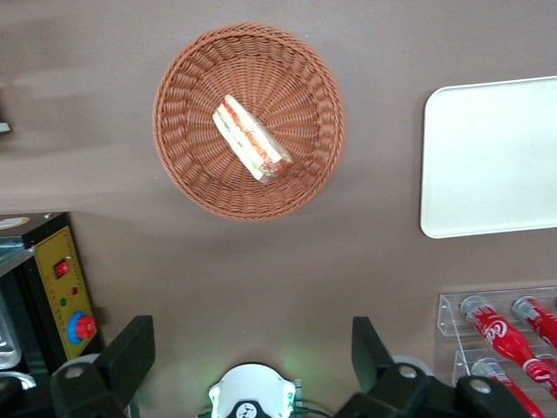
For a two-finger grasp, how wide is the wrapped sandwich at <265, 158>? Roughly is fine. 2 inches
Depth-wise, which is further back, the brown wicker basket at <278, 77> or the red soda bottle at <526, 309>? the red soda bottle
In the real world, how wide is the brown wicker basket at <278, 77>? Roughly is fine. 11 inches
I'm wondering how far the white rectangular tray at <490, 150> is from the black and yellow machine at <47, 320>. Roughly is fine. 31 inches
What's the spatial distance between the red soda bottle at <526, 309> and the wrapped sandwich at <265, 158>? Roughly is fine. 24 inches
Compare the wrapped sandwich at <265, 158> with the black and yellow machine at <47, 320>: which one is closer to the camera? the wrapped sandwich
